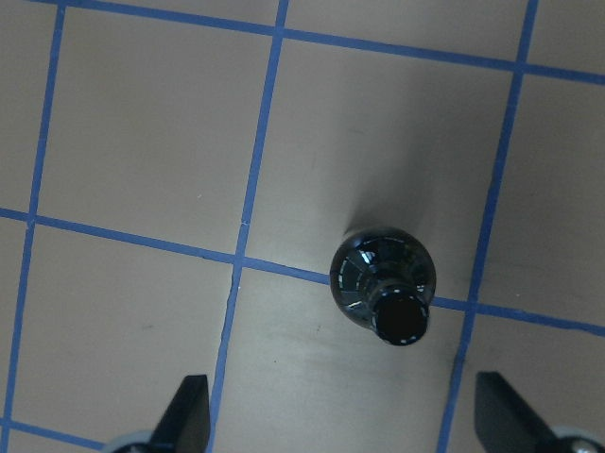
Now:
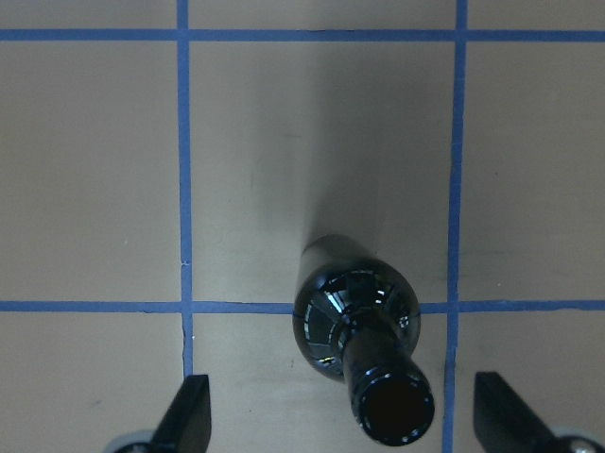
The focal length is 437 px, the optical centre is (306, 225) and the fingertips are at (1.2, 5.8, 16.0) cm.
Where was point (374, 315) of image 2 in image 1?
[398, 271]
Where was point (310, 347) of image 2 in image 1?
[342, 294]
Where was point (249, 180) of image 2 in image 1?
[311, 163]
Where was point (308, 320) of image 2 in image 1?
[343, 272]
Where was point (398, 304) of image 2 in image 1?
[419, 272]
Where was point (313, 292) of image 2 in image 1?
[349, 250]
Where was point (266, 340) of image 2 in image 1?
[299, 302]
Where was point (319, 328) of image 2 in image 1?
[351, 279]
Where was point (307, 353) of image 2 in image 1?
[339, 299]
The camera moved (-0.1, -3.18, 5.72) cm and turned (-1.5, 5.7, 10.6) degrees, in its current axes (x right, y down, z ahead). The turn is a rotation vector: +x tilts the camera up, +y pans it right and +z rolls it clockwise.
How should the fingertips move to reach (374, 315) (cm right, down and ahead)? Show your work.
Same point in image 1: (398, 271)
Lens distortion: small
With the camera's turn undone = (398, 271) rotated by (1.5, -5.7, -10.6) degrees = (359, 245)
Shift in y = 245 − 315 = -70 px
Pixels from centre = 245 − 225 = 20 px
Depth = (focal length × move down − pixels from centre × move ahead) / shift = (437 × (-3.18) − 20 × 5.72) / (-70) = (-1389.66 − 114.4) / (-70) = -1504.06 / (-70) = 21.5 cm
Right of the camera = (x − centre x) × depth / focal length = (374 − 306) × 21.5 / 437 = 3.3 cm
Down from the camera = (y − centre y) × depth / focal length = (315 − 225) × 21.5 / 437 = 4.4 cm
From the fingertips = (right, down, depth) − fingertips = (3.3, 4.4, 21.5) − (1.2, 5.8, 16.0) = (2.1, -1.4, 5.5) cm
Between the fingers? no
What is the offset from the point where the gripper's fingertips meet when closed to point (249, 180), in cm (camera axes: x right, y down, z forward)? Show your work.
Same point in image 1: (311, 163)
Lens distortion: small
With the camera's turn undone = (311, 163) rotated by (1.5, -5.7, -10.6) degrees = (255, 155)
Shift in y = 155 − 180 = -25 px
Pixels from centre = 155 − 225 = -70 px
Depth = (focal length × move down − pixels from centre × move ahead) / shift = (437 × (-3.18) − (-70) × 5.72) / (-25) = (-1389.66 − (-400.4)) / (-25) = -989.26 / (-25) = 39.6 cm
Right of the camera = (x − centre x) × depth / focal length = (249 − 306) × 39.6 / 437 = -5.2 cm
Down from the camera = (y − centre y) × depth / focal length = (180 − 225) × 39.6 / 437 = -4.1 cm
From the fingertips = (right, down, depth) − fingertips = (-5.2, -4.1, 39.6) − (1.2, 5.8, 16.0) = (-6.4, -9.9, 23.6) cm
Between the fingers? no
